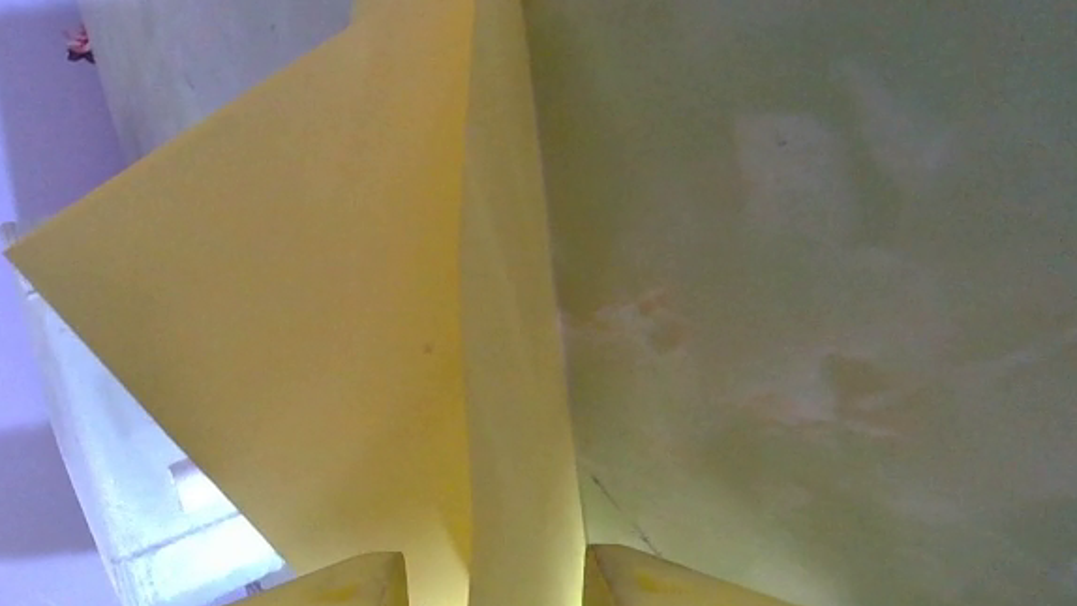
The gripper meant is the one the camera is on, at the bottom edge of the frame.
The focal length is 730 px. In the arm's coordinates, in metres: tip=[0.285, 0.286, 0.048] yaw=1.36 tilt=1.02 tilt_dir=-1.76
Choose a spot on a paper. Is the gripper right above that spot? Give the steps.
Paper: pixel (271, 278)
Going straight down, the gripper lands at: (695, 482)
Offset right in the image ~ -0.057 m
Offset up in the image ~ 0.025 m
Image right, in the arm's axes = (cos(yaw), sin(yaw)) = (cos(1.36), sin(1.36)) = (0.209, 0.978)
Image up, in the arm's axes = (-sin(yaw), cos(yaw)) = (-0.978, 0.209)
Move = offset right * image right + offset up * image up = -0.057 * (0.209, 0.978) + 0.025 * (-0.978, 0.209) = (-0.036, -0.051) m
Target = tip + move = (0.285, 0.286) + (-0.036, -0.051) = (0.249, 0.235) m
Length of the move = sqrt((-0.036)**2 + (-0.051)**2) = 0.062 m
Lined up (within 0.02 m)? 0.062 >= 0.02, so no
